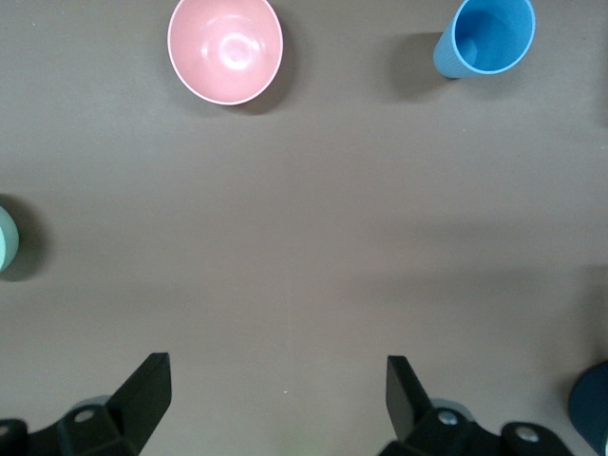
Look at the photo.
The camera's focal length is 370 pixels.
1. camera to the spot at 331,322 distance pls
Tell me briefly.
Roughly 0.555 m from the viewpoint.
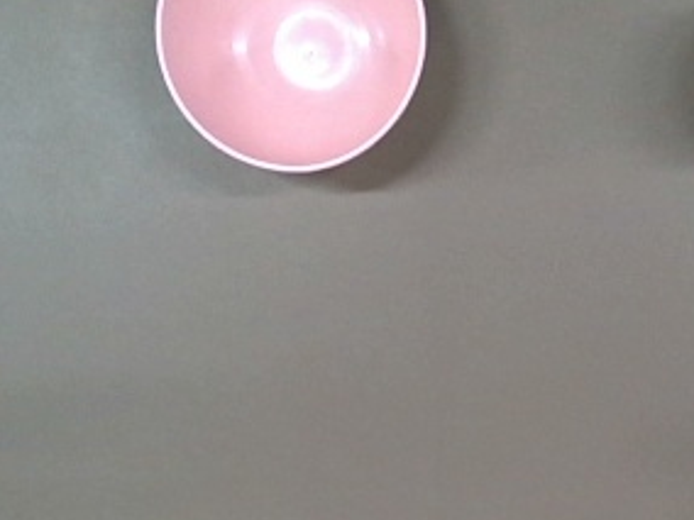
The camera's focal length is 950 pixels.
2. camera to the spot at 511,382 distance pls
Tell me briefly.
Roughly 0.529 m from the viewpoint.
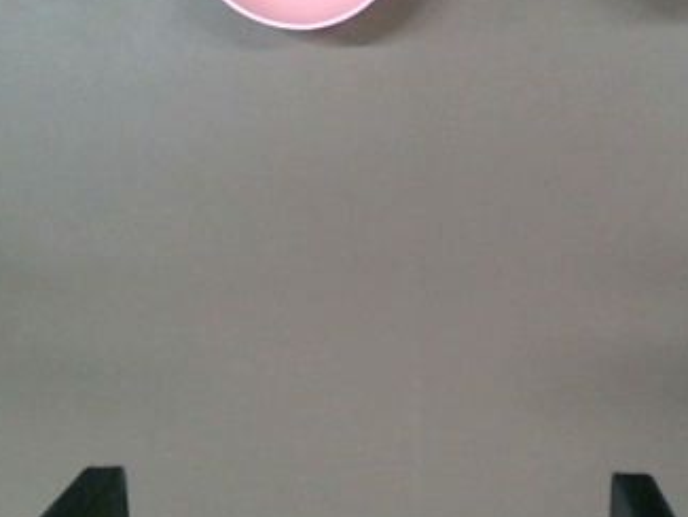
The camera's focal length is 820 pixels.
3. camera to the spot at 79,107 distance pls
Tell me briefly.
Roughly 0.565 m from the viewpoint.
